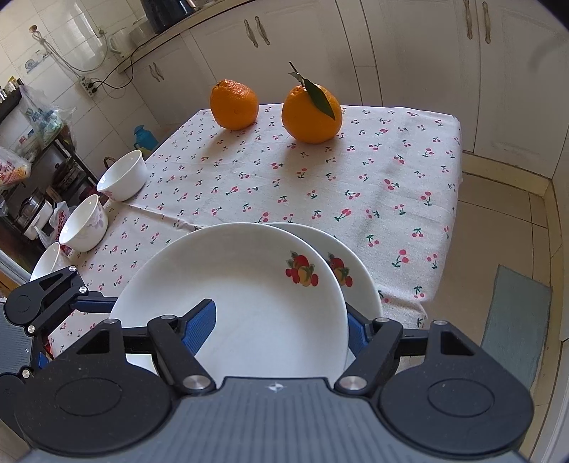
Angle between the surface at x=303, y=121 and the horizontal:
83°
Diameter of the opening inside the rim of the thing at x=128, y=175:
4.0 inches
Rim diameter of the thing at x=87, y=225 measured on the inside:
4.1 inches
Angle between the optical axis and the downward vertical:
42°
